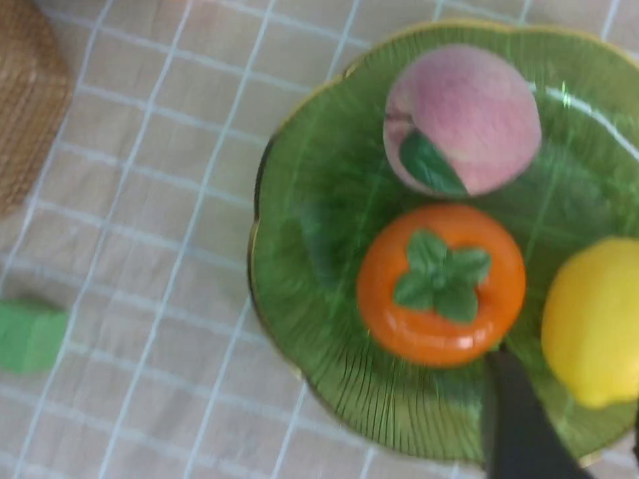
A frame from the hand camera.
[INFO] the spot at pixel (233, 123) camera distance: 14.5in.
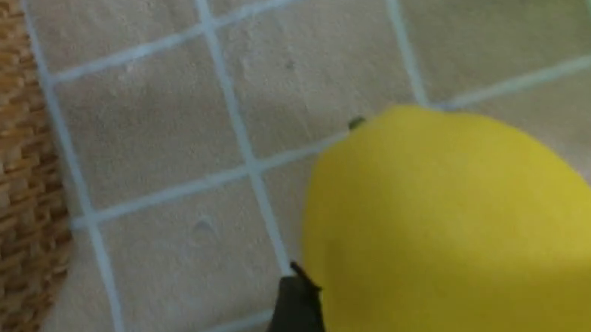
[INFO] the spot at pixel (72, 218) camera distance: 6.8in.
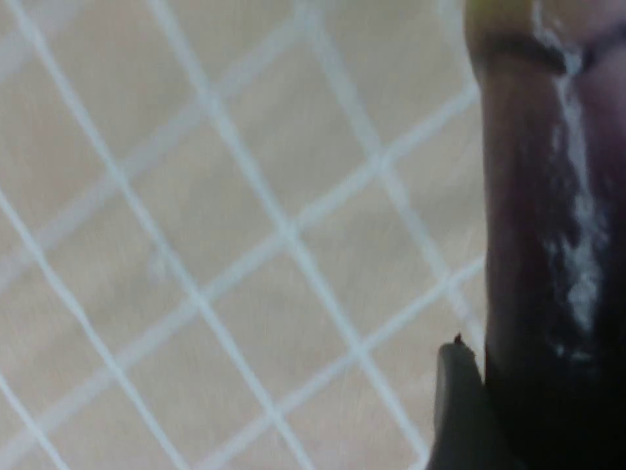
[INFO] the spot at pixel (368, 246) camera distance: 7.6in.
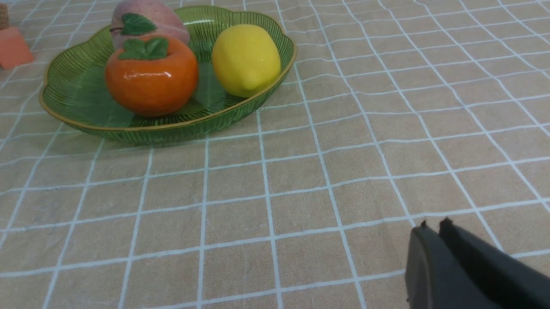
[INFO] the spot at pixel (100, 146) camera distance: 14.1in.
